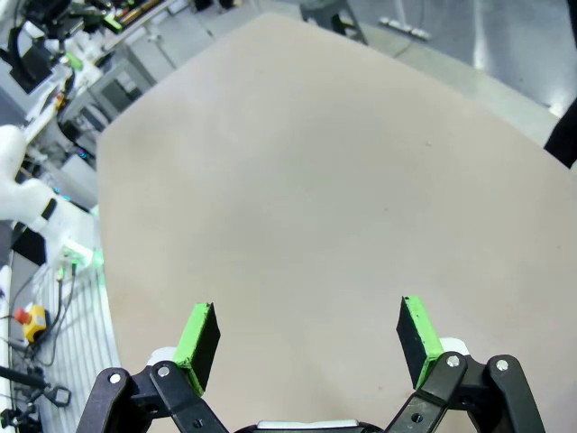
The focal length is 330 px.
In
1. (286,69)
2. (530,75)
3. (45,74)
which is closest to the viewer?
(286,69)

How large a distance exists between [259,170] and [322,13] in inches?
75.99

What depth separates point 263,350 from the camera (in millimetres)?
324

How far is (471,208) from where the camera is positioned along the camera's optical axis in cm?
31.2

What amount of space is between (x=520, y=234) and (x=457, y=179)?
9.7cm

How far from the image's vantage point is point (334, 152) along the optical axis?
1.388 ft

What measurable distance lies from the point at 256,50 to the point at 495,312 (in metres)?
0.692

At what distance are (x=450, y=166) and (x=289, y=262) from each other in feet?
0.716

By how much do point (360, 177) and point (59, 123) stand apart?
6.871 feet

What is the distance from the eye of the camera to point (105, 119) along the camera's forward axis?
2002mm

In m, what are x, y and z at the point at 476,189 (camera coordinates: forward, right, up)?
(0.319, 0.207, 0.039)

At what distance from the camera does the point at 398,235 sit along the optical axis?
0.332 meters

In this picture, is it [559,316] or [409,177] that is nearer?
[559,316]

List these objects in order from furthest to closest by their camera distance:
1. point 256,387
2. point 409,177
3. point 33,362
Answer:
1. point 33,362
2. point 409,177
3. point 256,387

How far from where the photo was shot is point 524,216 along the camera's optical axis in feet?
0.926

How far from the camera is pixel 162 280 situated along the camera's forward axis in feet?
1.400

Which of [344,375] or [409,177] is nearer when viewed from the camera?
[344,375]

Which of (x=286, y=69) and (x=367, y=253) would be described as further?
(x=286, y=69)

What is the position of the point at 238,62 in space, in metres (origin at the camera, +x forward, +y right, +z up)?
(0.673, -0.113, 0.367)

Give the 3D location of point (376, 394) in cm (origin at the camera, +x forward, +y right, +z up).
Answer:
(26.1, 7.9, -15.2)

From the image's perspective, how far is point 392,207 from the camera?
0.351 meters

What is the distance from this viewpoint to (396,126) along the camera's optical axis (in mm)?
407

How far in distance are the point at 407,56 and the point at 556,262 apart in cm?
198.6
